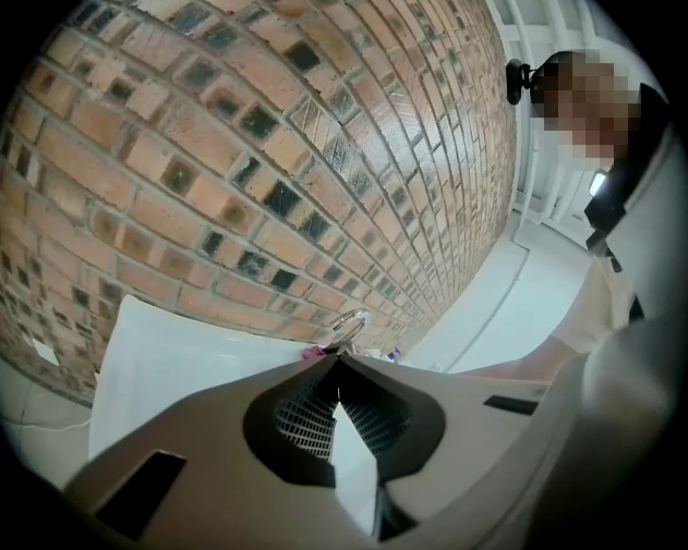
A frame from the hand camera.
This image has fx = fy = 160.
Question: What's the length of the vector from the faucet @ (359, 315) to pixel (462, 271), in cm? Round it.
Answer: about 106 cm

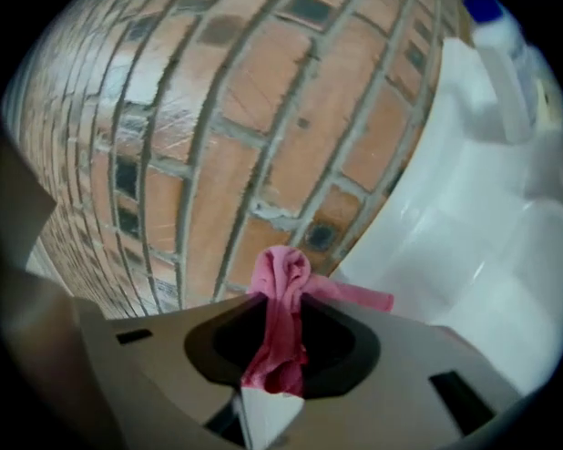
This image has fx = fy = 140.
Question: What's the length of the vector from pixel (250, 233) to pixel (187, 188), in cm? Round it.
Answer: about 8 cm

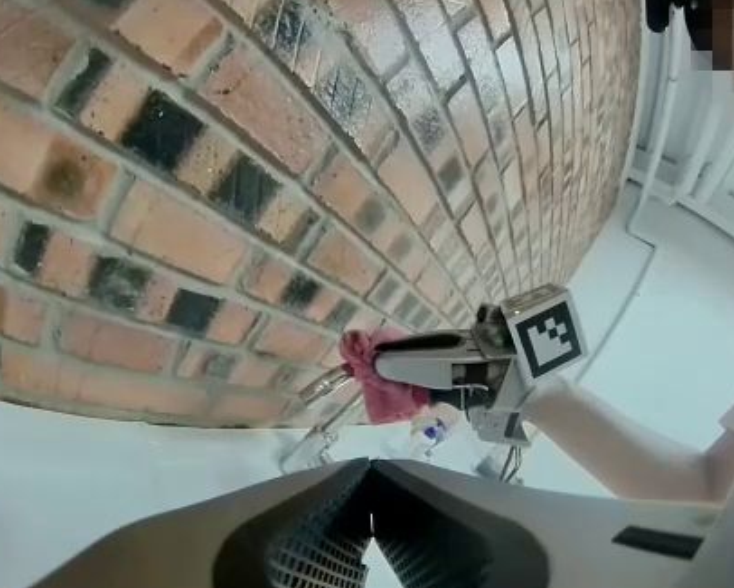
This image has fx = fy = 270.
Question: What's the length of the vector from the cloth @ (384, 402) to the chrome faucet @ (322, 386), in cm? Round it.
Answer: about 7 cm

